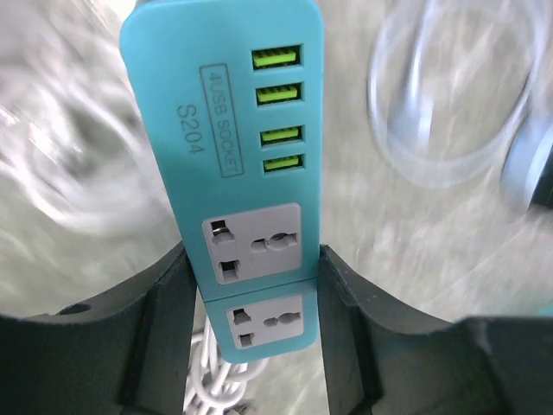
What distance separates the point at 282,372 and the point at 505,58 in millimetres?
398

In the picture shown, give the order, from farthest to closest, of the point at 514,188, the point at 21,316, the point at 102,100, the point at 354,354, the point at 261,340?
1. the point at 514,188
2. the point at 21,316
3. the point at 102,100
4. the point at 261,340
5. the point at 354,354

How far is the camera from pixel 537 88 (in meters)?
0.362

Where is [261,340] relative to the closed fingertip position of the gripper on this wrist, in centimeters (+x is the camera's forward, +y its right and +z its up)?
(0.8, -0.1, -4.3)

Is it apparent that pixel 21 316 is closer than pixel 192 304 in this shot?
No

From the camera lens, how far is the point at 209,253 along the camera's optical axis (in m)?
0.120

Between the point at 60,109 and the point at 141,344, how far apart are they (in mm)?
199

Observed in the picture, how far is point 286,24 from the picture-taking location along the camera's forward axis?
0.269ft

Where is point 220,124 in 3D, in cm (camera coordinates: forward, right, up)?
(9.2, -1.5, 2.3)

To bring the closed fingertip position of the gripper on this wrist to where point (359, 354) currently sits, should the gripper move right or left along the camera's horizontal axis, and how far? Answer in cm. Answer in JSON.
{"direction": "right", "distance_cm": 2.4}

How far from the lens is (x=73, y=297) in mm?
260

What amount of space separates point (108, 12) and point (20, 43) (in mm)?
54

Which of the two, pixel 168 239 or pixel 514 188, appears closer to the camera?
pixel 168 239

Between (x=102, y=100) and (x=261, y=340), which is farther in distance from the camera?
(x=102, y=100)

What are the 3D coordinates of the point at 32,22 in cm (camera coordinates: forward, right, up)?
(19.6, -14.2, 11.0)

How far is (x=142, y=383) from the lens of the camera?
3.00 inches

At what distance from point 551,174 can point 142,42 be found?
43.2 cm

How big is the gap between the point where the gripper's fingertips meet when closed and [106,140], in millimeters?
151

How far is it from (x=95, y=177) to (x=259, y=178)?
7.04 inches

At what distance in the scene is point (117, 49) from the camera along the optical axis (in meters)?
0.215

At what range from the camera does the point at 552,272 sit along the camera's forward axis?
20.03 inches

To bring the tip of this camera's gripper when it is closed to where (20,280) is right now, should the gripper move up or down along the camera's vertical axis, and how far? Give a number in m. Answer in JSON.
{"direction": "down", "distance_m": 0.034}

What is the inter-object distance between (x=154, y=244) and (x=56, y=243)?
67 mm

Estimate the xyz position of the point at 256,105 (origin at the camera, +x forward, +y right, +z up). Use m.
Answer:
(0.091, -0.005, 0.028)

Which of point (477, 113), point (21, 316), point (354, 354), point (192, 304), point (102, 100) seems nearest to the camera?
point (354, 354)

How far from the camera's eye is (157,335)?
86 mm

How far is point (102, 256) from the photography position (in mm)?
257
